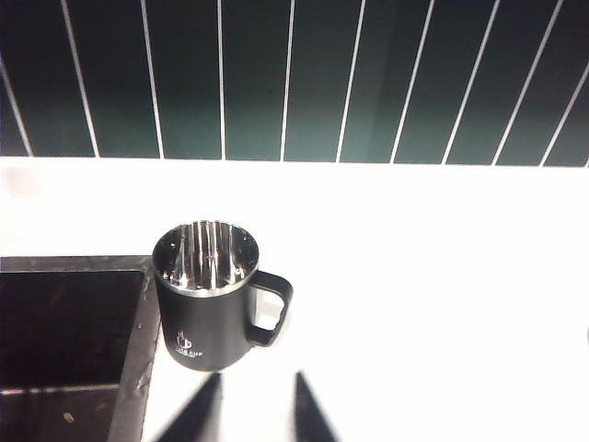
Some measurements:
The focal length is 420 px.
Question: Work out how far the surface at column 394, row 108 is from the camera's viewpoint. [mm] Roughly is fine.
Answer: It's roughly 530 mm from the lens.

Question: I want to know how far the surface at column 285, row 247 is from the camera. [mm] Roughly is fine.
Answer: 512 mm or so.

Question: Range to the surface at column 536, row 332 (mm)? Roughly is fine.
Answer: About 441 mm from the camera.

